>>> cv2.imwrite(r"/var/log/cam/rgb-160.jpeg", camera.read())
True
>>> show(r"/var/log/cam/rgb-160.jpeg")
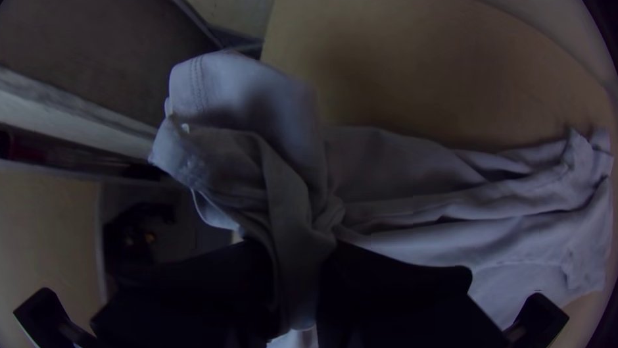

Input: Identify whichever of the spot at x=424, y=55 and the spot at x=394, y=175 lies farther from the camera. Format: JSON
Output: {"answer": "spot at x=424, y=55"}
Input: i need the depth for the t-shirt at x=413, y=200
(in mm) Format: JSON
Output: {"answer_mm": 141}
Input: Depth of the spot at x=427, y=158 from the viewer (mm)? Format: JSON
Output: {"answer_mm": 145}
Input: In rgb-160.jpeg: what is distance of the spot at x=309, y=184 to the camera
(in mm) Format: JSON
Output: {"answer_mm": 99}
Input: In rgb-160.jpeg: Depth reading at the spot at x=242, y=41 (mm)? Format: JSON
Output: {"answer_mm": 360}
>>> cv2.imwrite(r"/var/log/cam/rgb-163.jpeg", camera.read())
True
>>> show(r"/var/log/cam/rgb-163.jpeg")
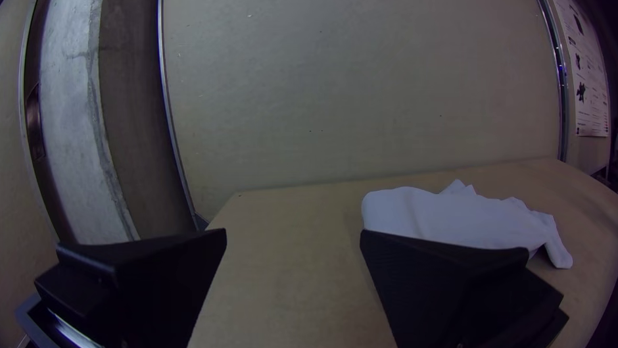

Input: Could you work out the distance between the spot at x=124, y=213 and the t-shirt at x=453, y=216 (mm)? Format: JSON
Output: {"answer_mm": 671}
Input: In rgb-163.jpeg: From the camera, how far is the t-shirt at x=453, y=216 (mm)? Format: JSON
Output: {"answer_mm": 287}
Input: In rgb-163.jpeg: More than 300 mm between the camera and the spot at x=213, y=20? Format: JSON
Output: {"answer": true}
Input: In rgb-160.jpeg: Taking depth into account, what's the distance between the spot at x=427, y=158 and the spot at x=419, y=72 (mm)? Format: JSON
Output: {"answer_mm": 91}
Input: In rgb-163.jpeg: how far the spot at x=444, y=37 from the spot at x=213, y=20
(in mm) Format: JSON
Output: {"answer_mm": 627}
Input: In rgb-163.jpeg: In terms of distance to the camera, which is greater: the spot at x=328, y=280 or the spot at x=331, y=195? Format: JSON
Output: {"answer": "spot at x=331, y=195"}
